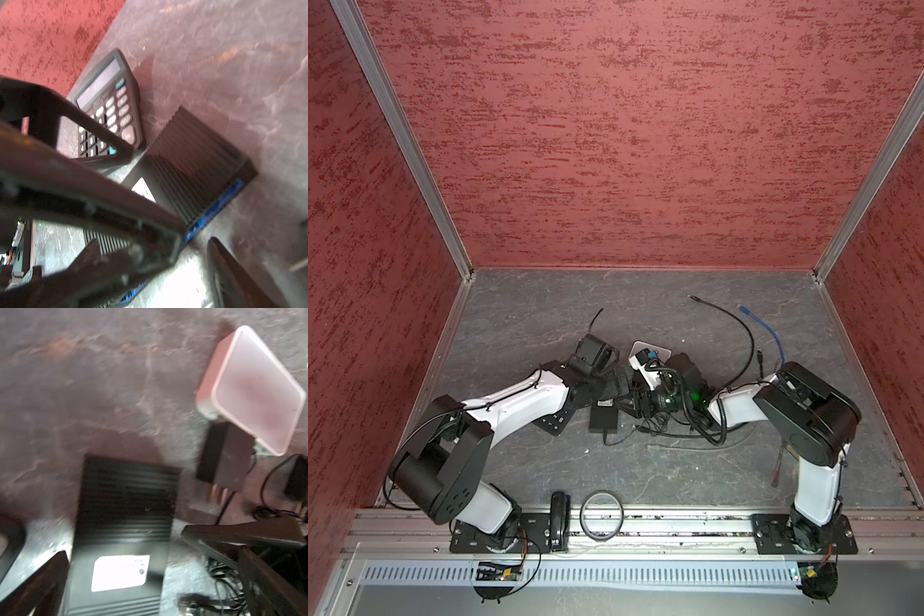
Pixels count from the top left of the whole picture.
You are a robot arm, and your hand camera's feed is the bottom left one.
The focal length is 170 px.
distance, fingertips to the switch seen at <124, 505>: 36 mm
